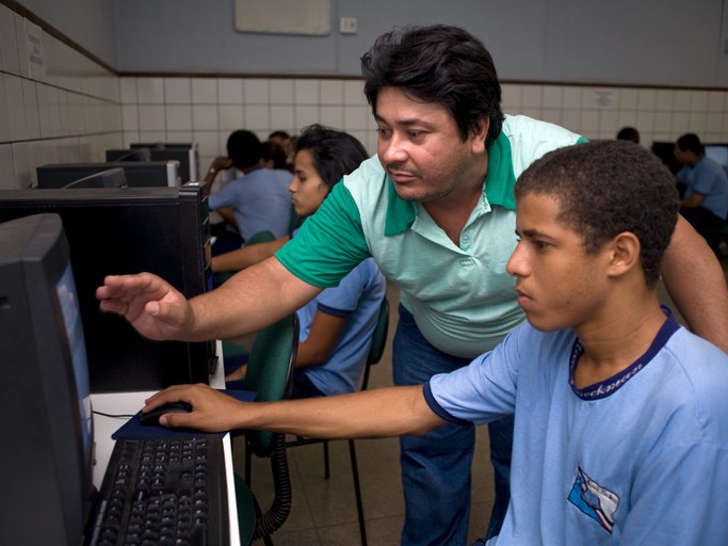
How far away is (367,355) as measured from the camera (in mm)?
2055

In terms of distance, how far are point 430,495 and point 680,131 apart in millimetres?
5372

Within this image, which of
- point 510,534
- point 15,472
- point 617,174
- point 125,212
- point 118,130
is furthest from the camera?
point 118,130

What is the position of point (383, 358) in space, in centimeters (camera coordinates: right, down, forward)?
(10, 44, 365)

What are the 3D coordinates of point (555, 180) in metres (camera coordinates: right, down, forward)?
(0.24, -0.11, 0.86)

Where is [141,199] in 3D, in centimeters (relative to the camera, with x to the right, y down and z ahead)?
(-39, -13, 125)

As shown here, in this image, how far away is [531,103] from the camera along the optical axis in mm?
5606

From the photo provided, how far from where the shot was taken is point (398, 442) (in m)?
2.75

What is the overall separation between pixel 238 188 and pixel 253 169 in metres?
0.34

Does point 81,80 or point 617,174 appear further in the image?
point 81,80

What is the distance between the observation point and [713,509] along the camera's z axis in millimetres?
740

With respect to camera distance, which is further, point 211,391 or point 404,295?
point 404,295

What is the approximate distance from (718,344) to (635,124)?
5295 millimetres

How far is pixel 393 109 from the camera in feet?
4.13

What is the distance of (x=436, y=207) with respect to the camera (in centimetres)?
142

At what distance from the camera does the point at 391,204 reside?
1.40 meters

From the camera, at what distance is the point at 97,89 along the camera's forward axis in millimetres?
3736

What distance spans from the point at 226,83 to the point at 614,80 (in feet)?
10.4

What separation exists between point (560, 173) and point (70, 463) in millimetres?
638

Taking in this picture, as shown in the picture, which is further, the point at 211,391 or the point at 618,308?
the point at 211,391

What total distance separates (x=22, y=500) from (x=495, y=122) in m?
1.02

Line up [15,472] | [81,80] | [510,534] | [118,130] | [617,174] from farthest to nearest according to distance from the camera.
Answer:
[118,130], [81,80], [510,534], [617,174], [15,472]

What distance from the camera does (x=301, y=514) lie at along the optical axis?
7.28 ft
